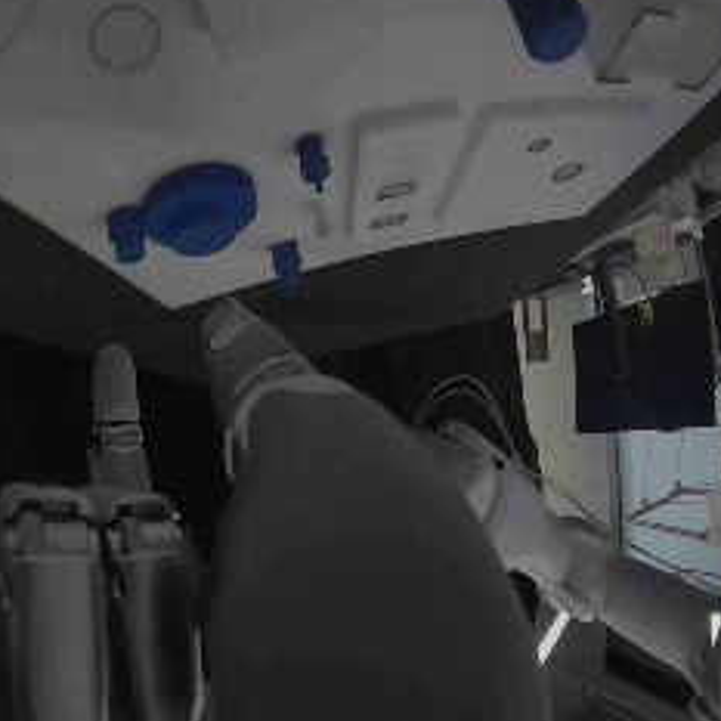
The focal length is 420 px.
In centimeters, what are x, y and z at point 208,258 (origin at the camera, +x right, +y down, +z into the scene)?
(-10.2, -6.0, 27.8)

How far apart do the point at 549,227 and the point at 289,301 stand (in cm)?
26.2

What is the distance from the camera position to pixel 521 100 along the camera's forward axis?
200mm

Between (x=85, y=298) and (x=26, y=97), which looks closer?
(x=26, y=97)

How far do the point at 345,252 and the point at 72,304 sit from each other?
22.2 centimetres

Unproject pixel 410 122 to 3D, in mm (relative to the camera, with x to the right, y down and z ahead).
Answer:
(28, -88, 192)

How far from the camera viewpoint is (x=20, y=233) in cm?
16.6

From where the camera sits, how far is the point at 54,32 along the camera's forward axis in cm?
8.9

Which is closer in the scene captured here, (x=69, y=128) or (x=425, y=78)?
(x=69, y=128)

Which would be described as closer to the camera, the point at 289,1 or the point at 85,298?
the point at 289,1

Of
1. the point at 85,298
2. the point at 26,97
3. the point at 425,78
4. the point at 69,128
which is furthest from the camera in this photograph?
the point at 85,298

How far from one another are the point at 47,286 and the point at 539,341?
3293 mm

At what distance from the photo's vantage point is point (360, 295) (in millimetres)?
481

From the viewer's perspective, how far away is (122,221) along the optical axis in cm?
18.1

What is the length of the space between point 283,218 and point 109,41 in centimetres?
15.7

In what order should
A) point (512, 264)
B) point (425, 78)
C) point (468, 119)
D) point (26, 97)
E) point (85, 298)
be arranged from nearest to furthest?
point (26, 97), point (425, 78), point (468, 119), point (85, 298), point (512, 264)

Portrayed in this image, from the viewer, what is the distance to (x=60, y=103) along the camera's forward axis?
0.112 meters

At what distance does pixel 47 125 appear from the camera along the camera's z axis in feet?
0.384

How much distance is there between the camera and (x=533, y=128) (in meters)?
0.212

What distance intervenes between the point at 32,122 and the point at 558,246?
1.553ft

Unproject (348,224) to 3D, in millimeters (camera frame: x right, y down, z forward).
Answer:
(-6, -76, 294)

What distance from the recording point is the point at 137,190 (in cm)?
17.8

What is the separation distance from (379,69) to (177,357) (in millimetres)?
459
